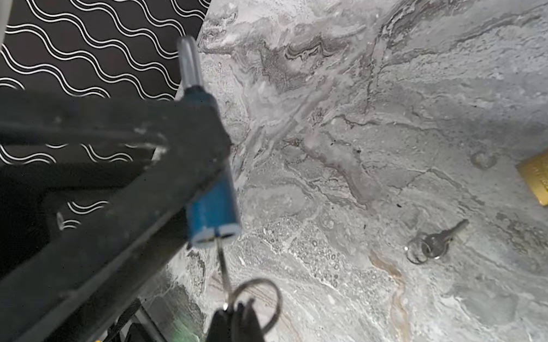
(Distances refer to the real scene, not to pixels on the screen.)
the point at column 517, row 138 to the point at column 113, row 51 dist: 56 cm
the point at column 205, row 332 depth estimate: 38 cm
depth to the point at column 45, row 179: 12 cm
the point at column 278, row 78 depth from viewpoint: 41 cm
depth reading for the point at column 225, row 50: 51 cm
closest between the point at column 113, row 51 and the point at column 474, row 12: the point at column 474, row 12
sensor-to-point at column 517, row 138 distance: 24 cm
distance the point at column 205, row 332 to the point at column 278, row 78: 26 cm
